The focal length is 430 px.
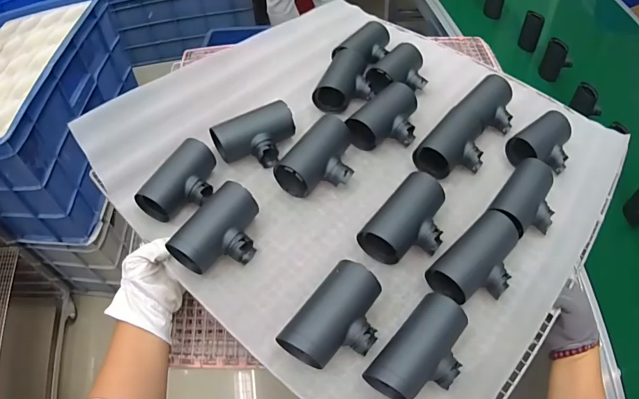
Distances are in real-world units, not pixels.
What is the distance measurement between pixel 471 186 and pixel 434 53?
0.279m

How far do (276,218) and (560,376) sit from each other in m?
0.383

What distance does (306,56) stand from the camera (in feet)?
2.130

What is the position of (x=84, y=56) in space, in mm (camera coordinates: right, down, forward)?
(-626, -389, 981)

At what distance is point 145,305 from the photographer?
44.3cm

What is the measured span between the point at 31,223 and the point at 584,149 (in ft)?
4.134

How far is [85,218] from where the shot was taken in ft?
3.415

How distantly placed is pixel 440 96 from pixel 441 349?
39.4 centimetres

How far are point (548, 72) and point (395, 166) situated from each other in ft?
2.060

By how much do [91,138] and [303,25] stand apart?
1.374 ft

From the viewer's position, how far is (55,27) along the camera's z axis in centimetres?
94.7

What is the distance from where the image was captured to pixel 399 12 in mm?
1453

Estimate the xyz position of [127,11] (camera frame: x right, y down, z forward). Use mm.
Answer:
(-949, -948, 1834)

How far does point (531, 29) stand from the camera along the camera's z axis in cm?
93.2

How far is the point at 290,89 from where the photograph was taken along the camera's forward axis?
0.599 m

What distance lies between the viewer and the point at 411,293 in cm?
44.0

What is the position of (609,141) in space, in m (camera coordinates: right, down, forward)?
(0.444, -0.090, 0.540)

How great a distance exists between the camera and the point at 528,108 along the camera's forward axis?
1.967 feet
